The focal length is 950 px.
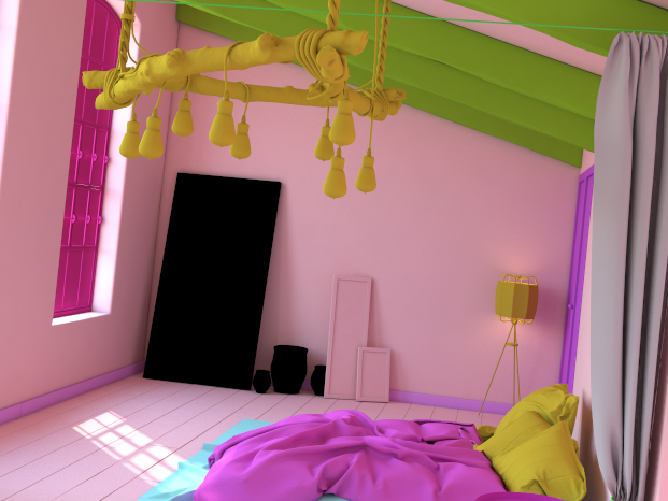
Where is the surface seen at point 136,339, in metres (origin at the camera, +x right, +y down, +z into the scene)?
(-2.10, 0.94, 10.37)

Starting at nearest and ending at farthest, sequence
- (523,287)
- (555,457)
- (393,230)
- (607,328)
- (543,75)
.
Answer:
(607,328) → (555,457) → (543,75) → (523,287) → (393,230)

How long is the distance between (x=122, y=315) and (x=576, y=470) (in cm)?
561

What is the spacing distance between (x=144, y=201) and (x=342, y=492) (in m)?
5.24

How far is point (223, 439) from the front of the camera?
7.82m

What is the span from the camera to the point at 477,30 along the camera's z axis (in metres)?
6.31

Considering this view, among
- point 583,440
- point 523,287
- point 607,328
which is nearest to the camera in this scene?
point 607,328

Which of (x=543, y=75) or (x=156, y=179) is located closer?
(x=543, y=75)

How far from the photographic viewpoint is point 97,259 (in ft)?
31.6

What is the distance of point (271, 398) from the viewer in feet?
31.9

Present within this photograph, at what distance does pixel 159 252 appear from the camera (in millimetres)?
10620

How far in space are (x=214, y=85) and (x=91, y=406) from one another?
480cm

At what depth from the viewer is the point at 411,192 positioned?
10.1m

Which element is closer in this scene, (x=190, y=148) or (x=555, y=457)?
(x=555, y=457)

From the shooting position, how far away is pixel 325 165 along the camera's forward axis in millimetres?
10294

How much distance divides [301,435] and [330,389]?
3.76 meters

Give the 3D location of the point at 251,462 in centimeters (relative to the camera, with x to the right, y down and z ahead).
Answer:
(-51, 132, 606)

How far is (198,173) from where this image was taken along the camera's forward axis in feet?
34.6

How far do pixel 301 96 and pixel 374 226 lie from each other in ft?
18.3

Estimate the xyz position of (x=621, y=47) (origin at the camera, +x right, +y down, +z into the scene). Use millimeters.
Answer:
(1240, -876, 4020)

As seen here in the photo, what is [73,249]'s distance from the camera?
9128 millimetres

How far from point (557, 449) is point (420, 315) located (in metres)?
4.36

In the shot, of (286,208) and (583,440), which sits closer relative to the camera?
(583,440)
